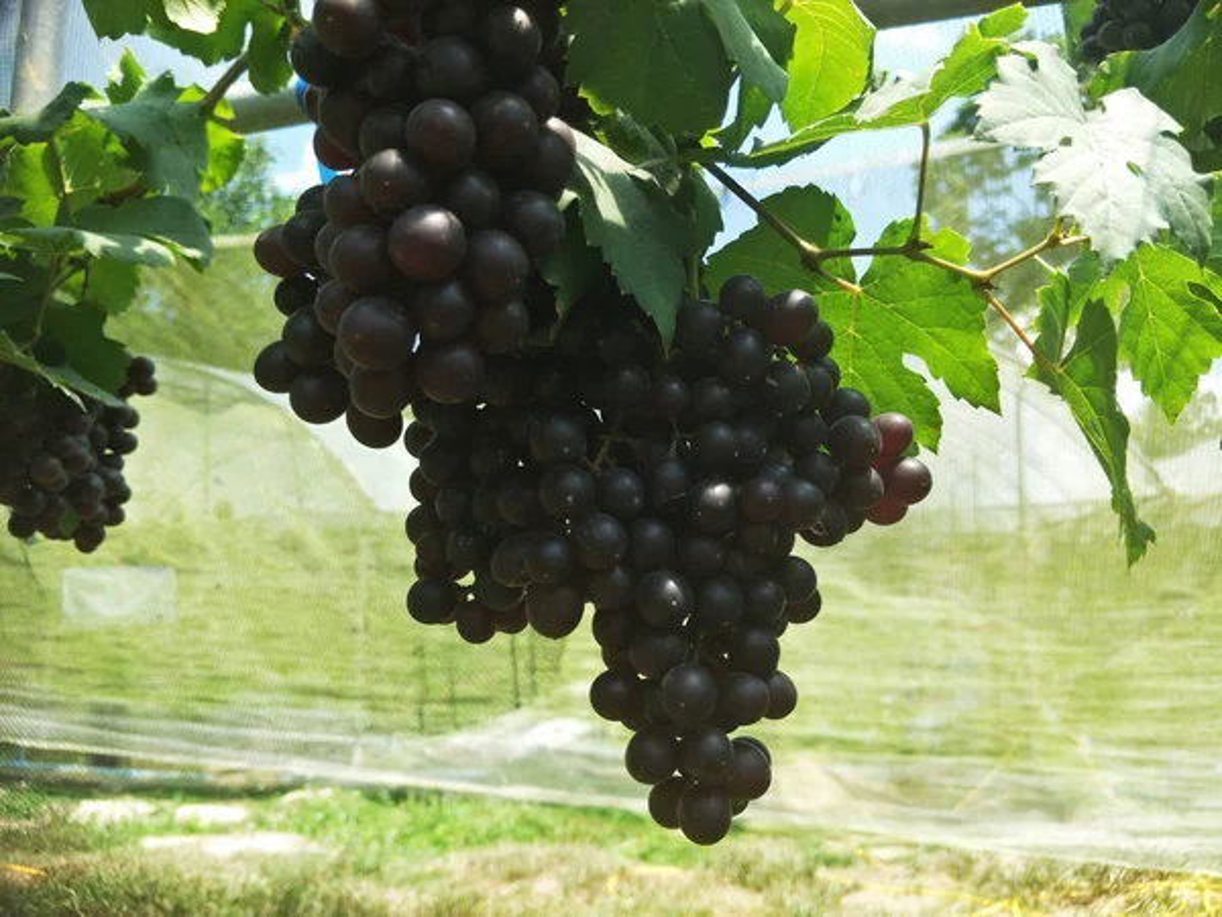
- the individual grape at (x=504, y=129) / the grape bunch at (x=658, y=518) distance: 13.1 cm
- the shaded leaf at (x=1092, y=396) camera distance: 70.7 cm
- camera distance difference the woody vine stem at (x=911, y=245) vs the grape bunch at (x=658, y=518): 9.4 cm
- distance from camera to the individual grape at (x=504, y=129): 51.6 cm
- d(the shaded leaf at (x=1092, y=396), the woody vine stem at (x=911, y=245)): 10.9 cm
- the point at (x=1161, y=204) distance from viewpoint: 58.2 cm
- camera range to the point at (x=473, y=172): 51.9 cm
